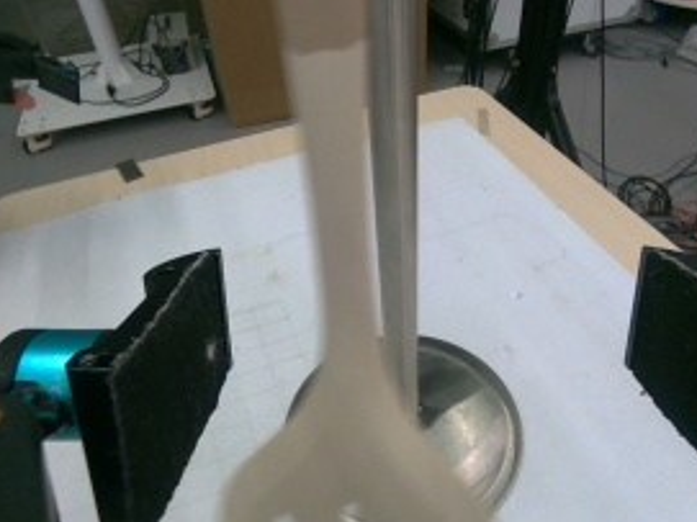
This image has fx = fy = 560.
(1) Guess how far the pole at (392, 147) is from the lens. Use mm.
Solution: The z-distance from the camera to the pole at (392, 147) is 209 mm.
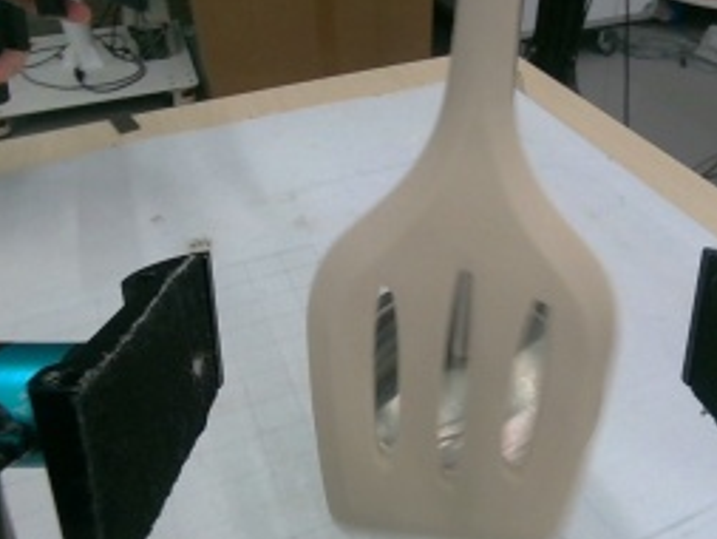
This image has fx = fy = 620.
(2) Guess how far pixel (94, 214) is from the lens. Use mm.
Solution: The z-distance from the camera to pixel (94, 214) is 476 mm.
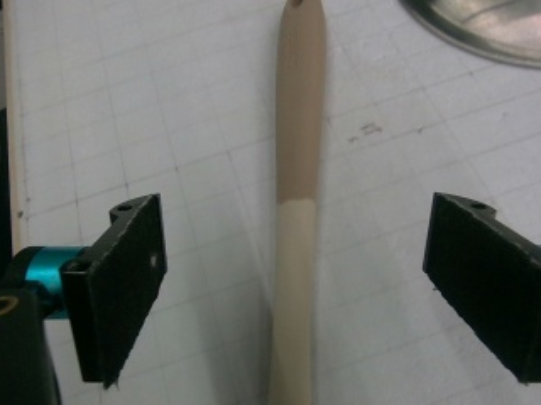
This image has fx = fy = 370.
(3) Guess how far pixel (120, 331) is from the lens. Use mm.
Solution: The z-distance from the camera to pixel (120, 331) is 75 mm.
